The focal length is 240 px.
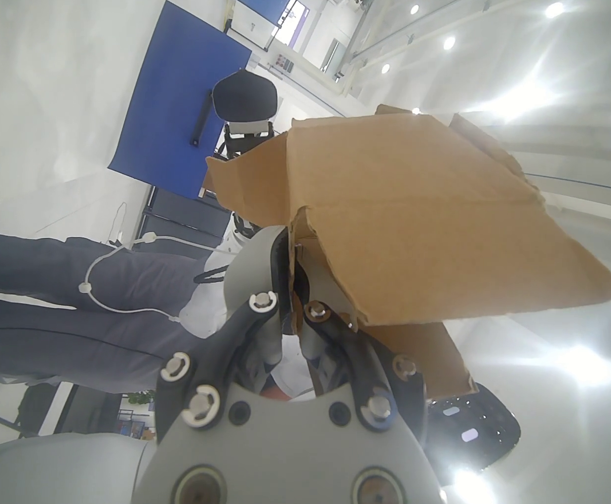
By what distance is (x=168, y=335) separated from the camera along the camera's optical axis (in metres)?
0.678

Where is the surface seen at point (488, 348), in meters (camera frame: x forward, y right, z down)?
(3.762, 2.906, 1.530)

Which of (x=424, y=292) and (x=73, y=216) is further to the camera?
(x=73, y=216)

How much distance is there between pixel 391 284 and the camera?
8.0cm

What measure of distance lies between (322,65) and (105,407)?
735.2cm

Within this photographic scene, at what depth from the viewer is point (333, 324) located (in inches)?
3.38

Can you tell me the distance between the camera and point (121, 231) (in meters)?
3.162

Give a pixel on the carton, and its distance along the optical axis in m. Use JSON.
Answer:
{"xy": [404, 212], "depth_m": 0.094}

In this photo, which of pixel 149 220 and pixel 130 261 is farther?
pixel 149 220

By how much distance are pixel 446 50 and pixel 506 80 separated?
53.63 inches

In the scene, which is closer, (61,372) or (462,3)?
(61,372)

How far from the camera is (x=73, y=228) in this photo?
5.859 feet

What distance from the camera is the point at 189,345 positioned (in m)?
0.686

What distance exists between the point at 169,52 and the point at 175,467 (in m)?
0.704

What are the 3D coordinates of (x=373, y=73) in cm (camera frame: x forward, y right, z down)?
(580.7, 170.7, -446.2)

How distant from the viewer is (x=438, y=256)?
0.280 feet

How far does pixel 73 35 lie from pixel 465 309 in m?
0.417

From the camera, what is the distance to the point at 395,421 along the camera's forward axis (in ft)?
0.195
